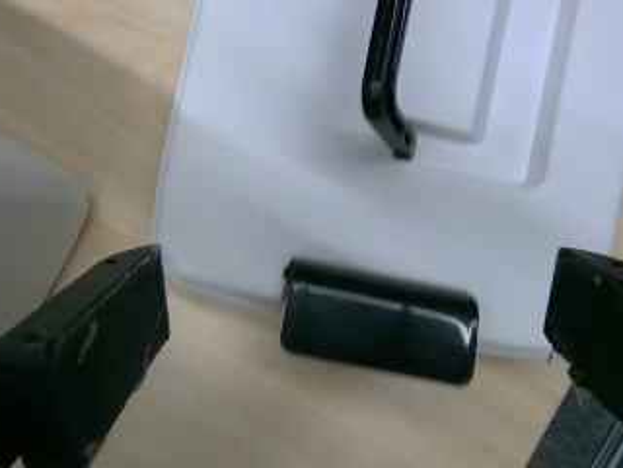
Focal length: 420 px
the black latch span across ... 0.029m.
true length of the black latch ... 0.066m.
the black latch camera range ... 0.142m.
